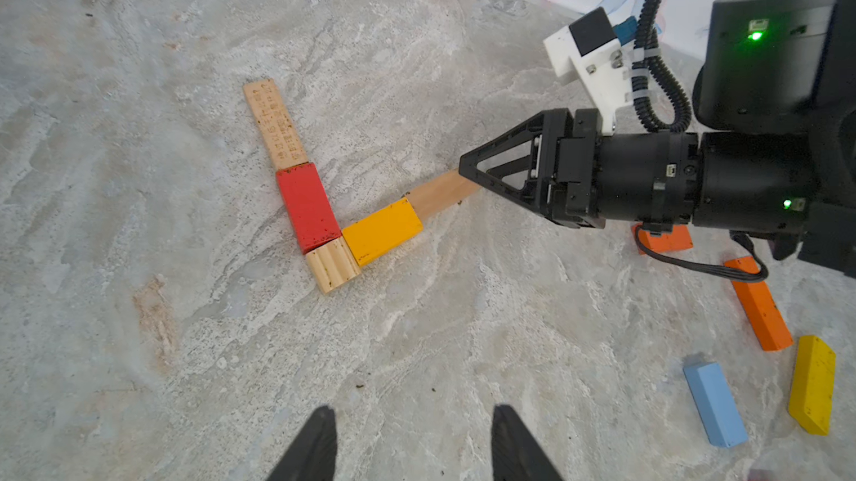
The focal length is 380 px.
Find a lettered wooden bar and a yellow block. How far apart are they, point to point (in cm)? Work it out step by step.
Lettered wooden bar: at (275, 122), depth ≈ 29.4 cm
Yellow block: at (382, 232), depth ≈ 29.0 cm
Difference in the image plane ≈ 11.5 cm
Depth difference = 29.4 − 29.0 = 0.4 cm
Distance = √(difference in the image plane² + depth difference²) = √(11.5² + 0.4²) = 11.5 cm
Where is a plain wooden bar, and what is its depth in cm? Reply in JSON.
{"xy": [436, 196], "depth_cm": 31.8}
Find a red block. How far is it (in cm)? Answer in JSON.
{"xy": [307, 207], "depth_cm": 27.8}
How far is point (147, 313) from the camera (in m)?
0.237
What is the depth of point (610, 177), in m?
0.246
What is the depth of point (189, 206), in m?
0.267
